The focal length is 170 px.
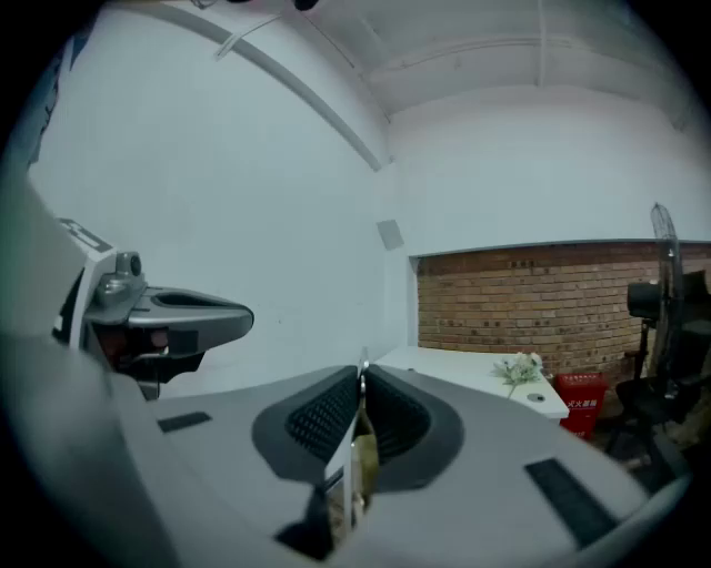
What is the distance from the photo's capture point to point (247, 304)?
0.452 metres

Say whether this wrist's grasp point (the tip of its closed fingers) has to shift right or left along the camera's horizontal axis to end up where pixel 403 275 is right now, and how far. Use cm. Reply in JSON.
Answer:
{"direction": "right", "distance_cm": 33.7}

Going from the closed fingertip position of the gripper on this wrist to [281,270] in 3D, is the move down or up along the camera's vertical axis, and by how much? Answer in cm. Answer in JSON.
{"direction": "up", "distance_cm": 10.0}

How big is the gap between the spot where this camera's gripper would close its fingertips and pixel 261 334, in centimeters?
49.0

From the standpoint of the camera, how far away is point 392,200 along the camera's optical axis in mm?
1116

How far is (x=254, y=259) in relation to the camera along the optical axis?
0.481m

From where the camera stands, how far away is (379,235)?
47.82 inches

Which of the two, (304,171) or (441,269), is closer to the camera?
(304,171)

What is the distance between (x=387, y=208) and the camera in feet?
3.713

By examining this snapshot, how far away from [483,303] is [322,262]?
1.128 metres

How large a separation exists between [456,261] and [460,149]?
37.09 inches

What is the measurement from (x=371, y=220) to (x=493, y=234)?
33.09 inches

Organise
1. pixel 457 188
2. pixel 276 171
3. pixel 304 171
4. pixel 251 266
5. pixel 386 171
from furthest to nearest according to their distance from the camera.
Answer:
pixel 386 171
pixel 457 188
pixel 304 171
pixel 276 171
pixel 251 266

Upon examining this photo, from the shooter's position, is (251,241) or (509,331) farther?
(509,331)

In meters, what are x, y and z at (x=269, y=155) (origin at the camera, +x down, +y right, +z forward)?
(-0.493, -0.343, 0.510)

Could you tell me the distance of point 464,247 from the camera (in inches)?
40.03

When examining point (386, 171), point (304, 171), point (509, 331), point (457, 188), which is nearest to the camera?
point (304, 171)

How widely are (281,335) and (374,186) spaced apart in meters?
1.223

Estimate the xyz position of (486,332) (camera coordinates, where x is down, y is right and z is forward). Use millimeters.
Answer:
(351, 912, 1008)

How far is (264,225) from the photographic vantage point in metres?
0.513

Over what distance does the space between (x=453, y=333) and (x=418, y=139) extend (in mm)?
1741

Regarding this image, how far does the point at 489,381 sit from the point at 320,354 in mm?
726

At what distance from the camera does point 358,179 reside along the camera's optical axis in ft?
3.373

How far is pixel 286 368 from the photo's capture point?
0.534 meters

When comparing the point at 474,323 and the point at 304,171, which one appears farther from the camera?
the point at 474,323

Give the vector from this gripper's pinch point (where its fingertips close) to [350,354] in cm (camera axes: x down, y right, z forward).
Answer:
(32.1, -3.5, 73.3)

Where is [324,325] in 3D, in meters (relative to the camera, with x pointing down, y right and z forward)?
(0.185, -0.146, 0.712)
